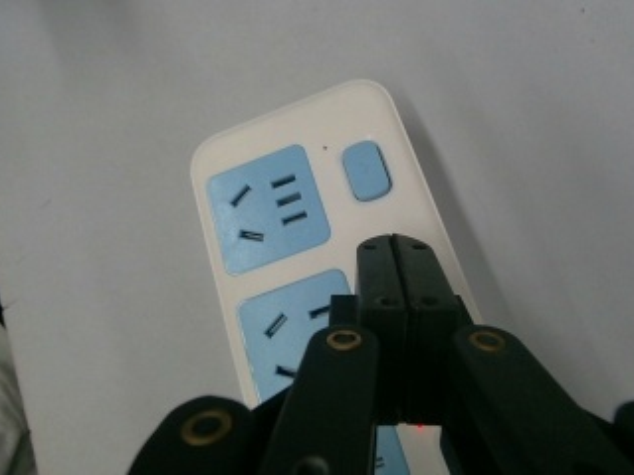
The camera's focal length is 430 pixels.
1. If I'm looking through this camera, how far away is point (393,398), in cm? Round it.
About 7cm.
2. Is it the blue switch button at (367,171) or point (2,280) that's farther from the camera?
Point (2,280) is deeper.
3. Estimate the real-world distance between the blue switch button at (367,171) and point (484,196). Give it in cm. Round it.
I'd say 5cm.
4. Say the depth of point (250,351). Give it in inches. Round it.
5in from the camera.
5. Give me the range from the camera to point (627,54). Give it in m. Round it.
0.14m or so.
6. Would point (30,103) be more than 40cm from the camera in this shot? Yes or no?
No
